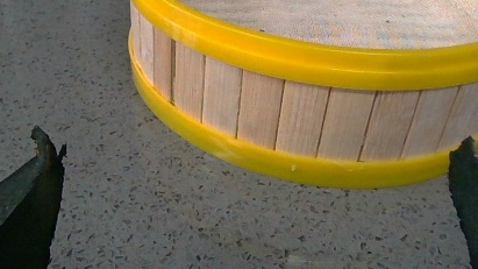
> I need to line up with the yellow-rimmed wooden steamer basket @ (289, 107). How far sideways? Reply in plain English.
2.3cm right, approximately.
> find the forward offset of the yellow-rimmed wooden steamer basket @ (289, 107) from the fingertips along the approach axis
Reply in plain English.
7.5cm forward.
